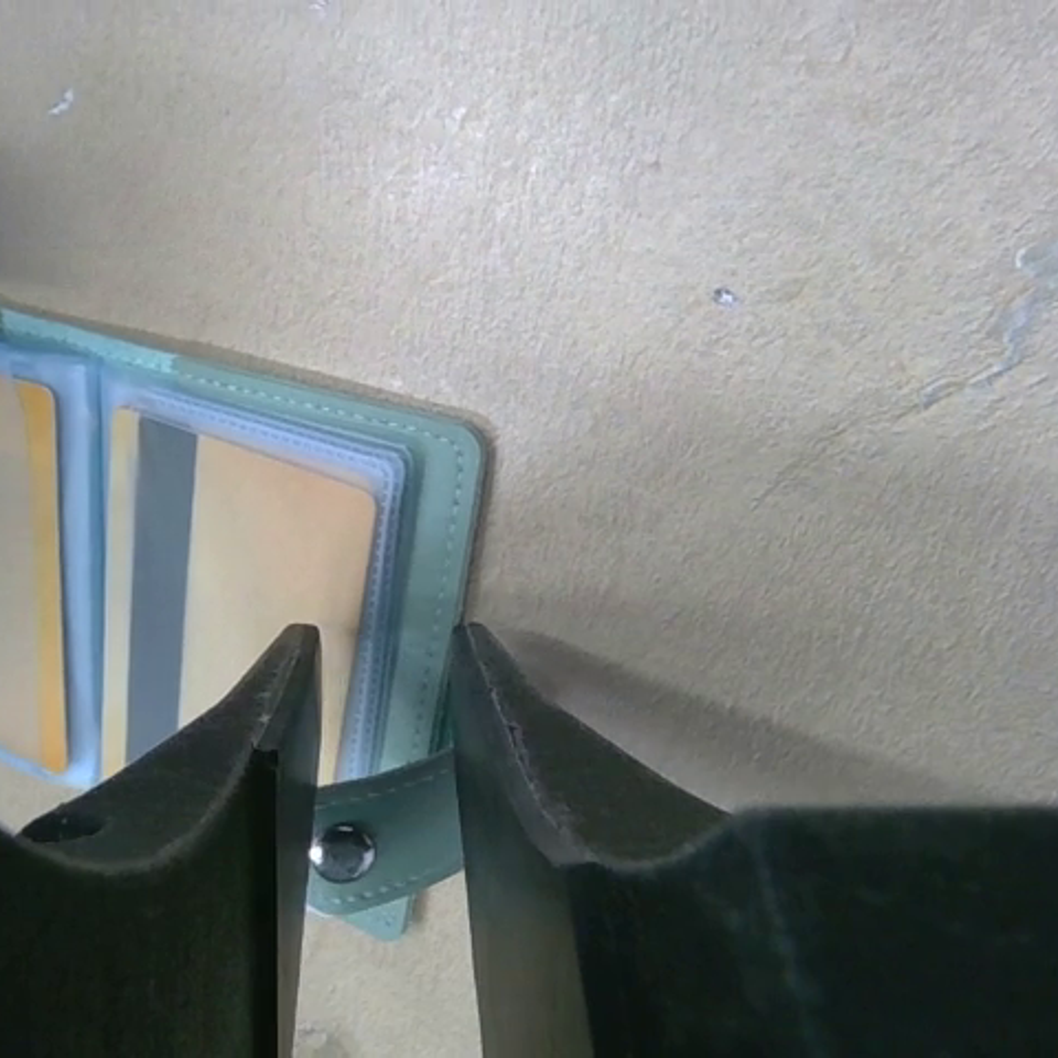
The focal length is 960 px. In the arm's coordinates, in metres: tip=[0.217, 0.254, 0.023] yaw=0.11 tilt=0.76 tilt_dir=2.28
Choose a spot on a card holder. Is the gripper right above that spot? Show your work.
Card holder: at (120, 501)
Spot straight below the gripper: (417, 619)
Gap right in the image ~ -0.063 m
Gap up in the image ~ 0.013 m
Image right, in the arm's axes = (cos(yaw), sin(yaw)) = (cos(0.11), sin(0.11)) = (0.994, 0.110)
Image up, in the arm's axes = (-sin(yaw), cos(yaw)) = (-0.110, 0.994)
Move = gap right * image right + gap up * image up = -0.063 * (0.994, 0.110) + 0.013 * (-0.110, 0.994) = (-0.064, 0.006) m
Target = tip + move = (0.217, 0.254) + (-0.064, 0.006) = (0.153, 0.260) m
Length of the move = sqrt((-0.064)**2 + 0.006**2) = 0.064 m
Lined up (within 0.02 m)? 0.064 >= 0.02, so no
